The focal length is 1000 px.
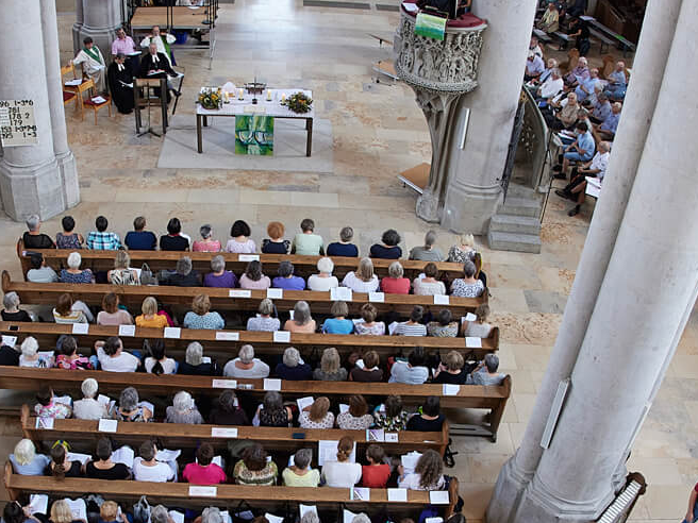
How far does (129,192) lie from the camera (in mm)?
15003

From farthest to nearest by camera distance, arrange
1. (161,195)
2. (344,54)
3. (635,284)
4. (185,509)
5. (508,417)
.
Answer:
(344,54)
(161,195)
(508,417)
(185,509)
(635,284)

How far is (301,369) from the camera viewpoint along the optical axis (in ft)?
32.9

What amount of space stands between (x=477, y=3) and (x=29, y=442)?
8086mm

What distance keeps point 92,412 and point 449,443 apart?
12.4 feet

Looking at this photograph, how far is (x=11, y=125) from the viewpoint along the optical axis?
13418mm

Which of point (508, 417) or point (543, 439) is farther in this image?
point (508, 417)

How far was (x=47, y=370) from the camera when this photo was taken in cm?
1010

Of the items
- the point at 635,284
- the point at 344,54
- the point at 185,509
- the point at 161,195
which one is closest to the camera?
the point at 635,284

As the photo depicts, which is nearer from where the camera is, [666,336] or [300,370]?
[666,336]

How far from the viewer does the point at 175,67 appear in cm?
1880

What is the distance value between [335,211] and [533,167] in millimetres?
2917

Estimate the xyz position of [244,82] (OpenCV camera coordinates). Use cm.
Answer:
(-206, -345, 1931)

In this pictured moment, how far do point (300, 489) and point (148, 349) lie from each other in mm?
2730

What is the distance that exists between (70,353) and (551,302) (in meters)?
6.26

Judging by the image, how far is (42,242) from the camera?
39.5 feet

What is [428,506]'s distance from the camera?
9.10 m

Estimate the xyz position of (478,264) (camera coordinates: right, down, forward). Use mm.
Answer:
(1524, 42, 12150)

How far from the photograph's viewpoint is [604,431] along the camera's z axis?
27.9 ft

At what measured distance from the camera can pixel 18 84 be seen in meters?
13.3

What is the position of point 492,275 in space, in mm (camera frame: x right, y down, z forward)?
(1911, 206, 13748)

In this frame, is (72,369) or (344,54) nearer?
(72,369)

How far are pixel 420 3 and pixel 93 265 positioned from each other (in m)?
5.70
